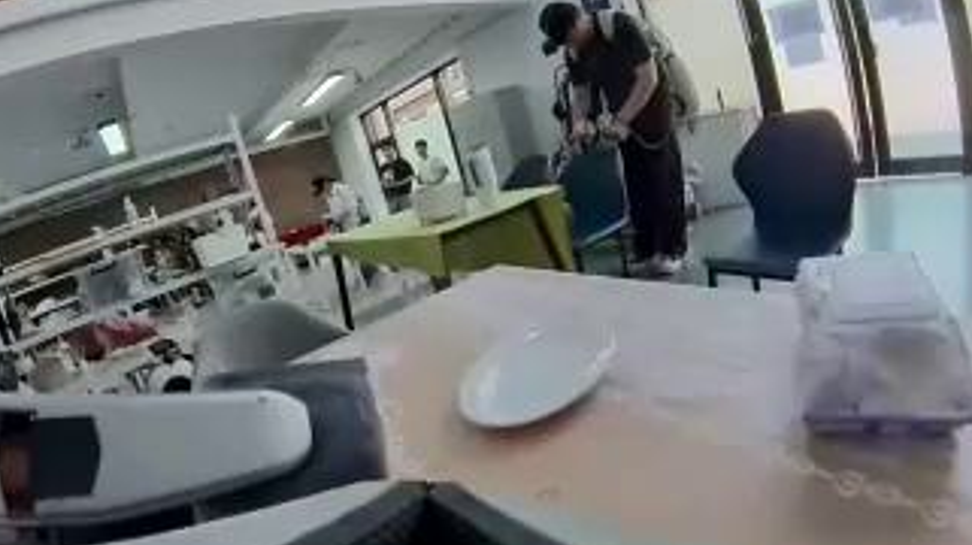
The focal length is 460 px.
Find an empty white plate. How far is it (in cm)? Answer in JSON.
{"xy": [534, 376], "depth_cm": 38.3}
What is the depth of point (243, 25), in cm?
294.3
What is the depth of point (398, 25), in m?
4.418
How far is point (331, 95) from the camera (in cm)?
509.2
